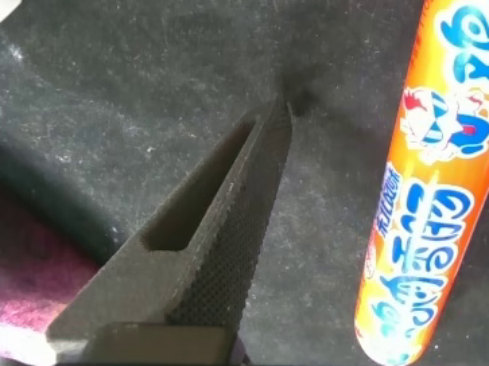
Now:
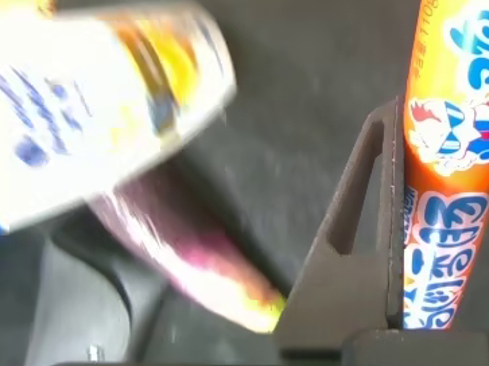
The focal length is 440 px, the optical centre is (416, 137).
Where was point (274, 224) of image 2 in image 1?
hidden
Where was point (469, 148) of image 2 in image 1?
moved
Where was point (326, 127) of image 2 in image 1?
[198, 66]
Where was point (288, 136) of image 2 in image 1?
[134, 89]
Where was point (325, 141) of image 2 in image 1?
[202, 95]
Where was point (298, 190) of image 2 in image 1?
[177, 181]
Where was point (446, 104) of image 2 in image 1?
moved
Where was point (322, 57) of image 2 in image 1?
out of view
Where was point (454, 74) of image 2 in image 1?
moved
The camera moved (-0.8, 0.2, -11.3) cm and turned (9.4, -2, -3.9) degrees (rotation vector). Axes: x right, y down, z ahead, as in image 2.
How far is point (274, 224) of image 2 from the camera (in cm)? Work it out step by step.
Same point in image 1: hidden, so can't triangulate
Estimated depth ~ 27.0 cm
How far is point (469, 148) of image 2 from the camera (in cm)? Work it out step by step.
Same point in image 1: it moved, so can't triangulate
Estimated depth ~ 10.0 cm
